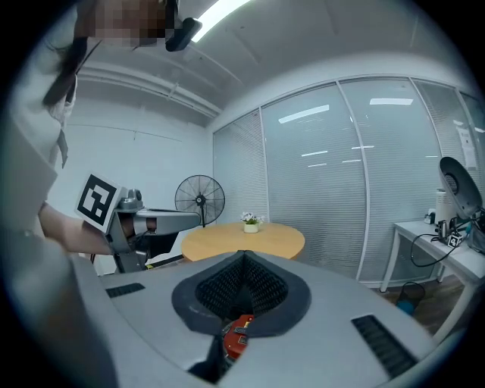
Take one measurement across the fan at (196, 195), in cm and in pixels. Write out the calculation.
True size ≈ 76.1 cm
Edges: (180, 184), (221, 211)
Size in the image = √((221 − 180)² + (211 − 184)²) = 49 px
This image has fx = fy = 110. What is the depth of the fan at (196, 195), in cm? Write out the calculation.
Distance = focal length × true size ÷ size in the image = 110 × 76.1 ÷ 49 = 170.8 cm
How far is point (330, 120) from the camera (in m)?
0.937
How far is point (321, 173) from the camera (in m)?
1.055
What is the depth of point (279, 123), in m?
1.306
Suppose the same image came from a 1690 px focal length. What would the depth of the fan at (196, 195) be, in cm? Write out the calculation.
Distance = focal length × true size ÷ size in the image = 1690 × 76.1 ÷ 49 = 2624.7 cm
